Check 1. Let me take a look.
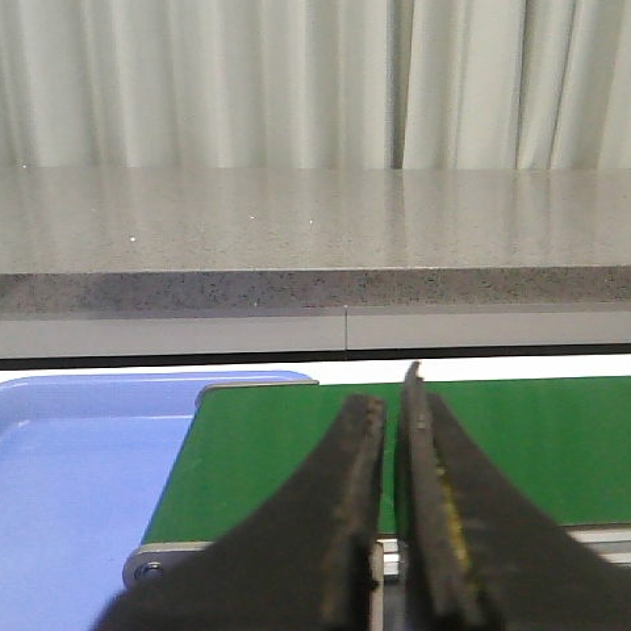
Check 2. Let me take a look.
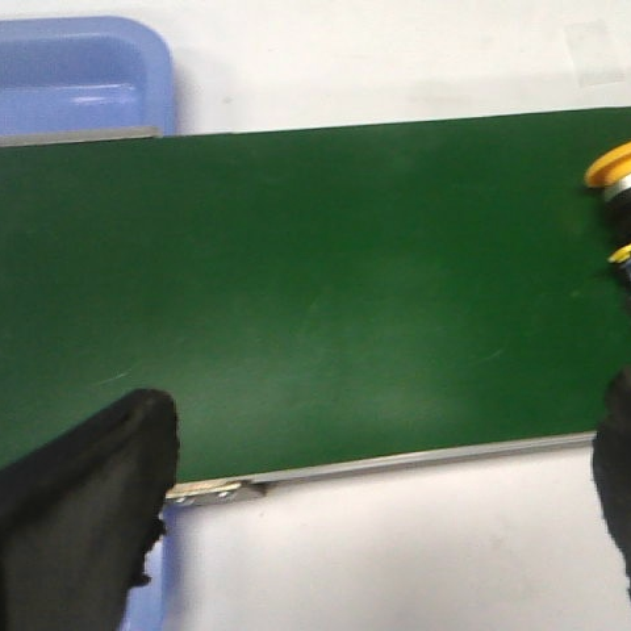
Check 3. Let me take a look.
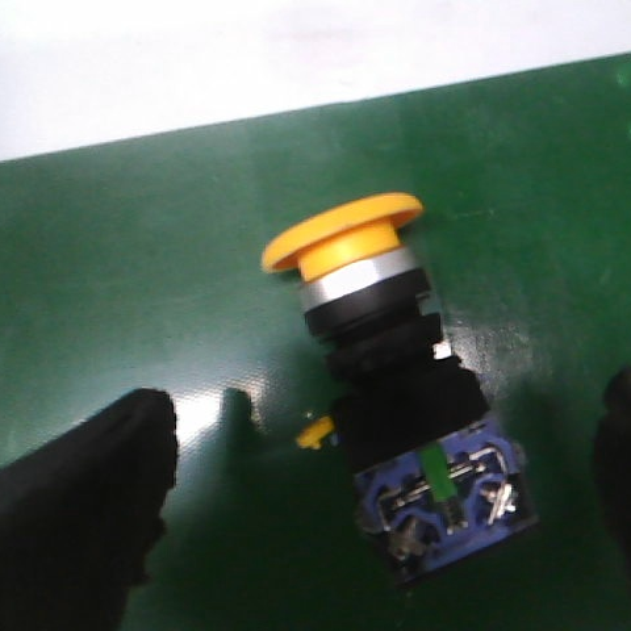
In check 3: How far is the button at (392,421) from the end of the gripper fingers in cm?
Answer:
About 2.6 cm.
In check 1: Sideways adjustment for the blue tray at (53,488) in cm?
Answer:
22.4 cm to the left, more or less.
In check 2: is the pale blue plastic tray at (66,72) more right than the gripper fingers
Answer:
No.
